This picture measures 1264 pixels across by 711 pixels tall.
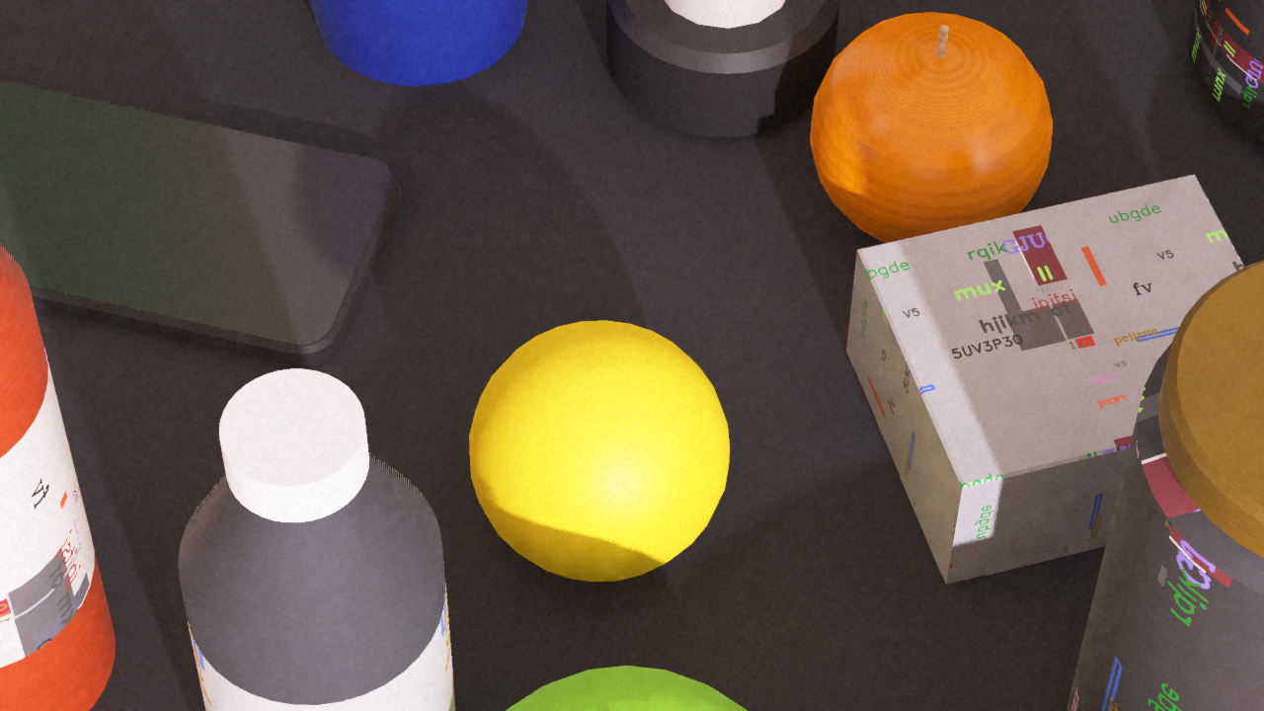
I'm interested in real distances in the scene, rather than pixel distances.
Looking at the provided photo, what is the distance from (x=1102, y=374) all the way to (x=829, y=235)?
11.5cm

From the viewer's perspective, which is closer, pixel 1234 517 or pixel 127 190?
pixel 1234 517

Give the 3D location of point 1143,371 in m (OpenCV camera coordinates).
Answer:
(0.131, 0.004, 0.752)

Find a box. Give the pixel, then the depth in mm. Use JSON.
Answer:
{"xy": [1027, 362], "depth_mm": 753}

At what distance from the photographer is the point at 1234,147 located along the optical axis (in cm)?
86.0

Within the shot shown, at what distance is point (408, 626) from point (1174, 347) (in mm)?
175

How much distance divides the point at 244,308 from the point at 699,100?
0.474ft

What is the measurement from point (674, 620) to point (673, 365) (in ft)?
0.231

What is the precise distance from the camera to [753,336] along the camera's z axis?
816 mm

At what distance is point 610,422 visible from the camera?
71.8 cm

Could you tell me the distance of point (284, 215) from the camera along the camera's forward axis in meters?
0.831

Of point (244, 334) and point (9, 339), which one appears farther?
point (244, 334)

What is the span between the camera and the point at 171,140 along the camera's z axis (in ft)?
2.782

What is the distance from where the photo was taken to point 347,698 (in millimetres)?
636

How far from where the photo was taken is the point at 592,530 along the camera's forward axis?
72.3 centimetres

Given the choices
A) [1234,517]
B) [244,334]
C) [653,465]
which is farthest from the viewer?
[244,334]

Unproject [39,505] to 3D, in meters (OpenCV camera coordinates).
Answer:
(-0.136, 0.034, 0.671)

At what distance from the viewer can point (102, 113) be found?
0.854 meters
